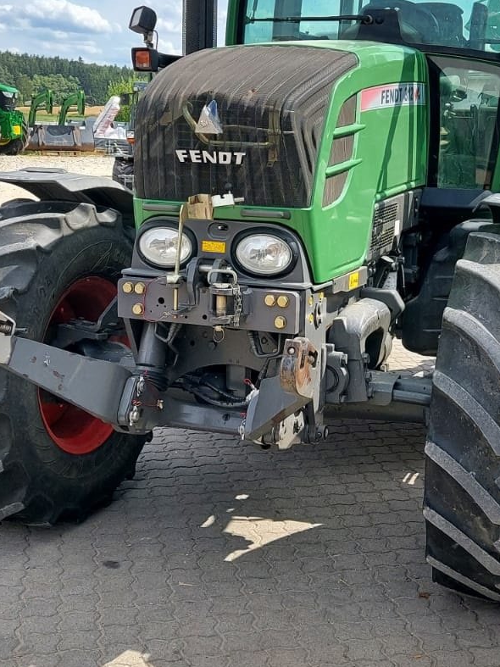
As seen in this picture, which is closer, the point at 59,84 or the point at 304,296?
the point at 304,296

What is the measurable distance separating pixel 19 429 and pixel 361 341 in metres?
1.26

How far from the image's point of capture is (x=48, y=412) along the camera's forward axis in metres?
4.19

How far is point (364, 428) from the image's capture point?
555cm

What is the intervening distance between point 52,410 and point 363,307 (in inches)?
52.6

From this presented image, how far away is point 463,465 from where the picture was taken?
3088mm

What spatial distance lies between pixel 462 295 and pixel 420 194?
4.05ft

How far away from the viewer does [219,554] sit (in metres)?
3.93

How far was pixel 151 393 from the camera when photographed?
3491 mm

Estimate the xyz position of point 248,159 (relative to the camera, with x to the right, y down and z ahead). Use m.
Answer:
(0.00, -0.56, 3.33)

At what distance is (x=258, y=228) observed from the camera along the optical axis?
3361 mm

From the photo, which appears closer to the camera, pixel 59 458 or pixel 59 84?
pixel 59 458

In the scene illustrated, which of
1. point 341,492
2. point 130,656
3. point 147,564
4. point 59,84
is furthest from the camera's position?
point 59,84

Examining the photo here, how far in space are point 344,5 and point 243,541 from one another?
233 centimetres

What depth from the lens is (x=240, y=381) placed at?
12.1 feet

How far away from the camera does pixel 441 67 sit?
14.5 feet

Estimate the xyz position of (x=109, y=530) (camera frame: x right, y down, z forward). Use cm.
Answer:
(-55, 77, 416)

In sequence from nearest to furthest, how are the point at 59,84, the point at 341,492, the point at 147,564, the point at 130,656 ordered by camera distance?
the point at 130,656 → the point at 147,564 → the point at 341,492 → the point at 59,84

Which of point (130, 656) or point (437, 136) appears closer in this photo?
point (130, 656)

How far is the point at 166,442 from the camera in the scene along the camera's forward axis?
17.1 feet

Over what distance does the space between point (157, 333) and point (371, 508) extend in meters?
1.38

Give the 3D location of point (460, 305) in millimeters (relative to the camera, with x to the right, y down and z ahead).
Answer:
(675, -90, 3289)

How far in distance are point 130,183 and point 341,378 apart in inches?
68.0
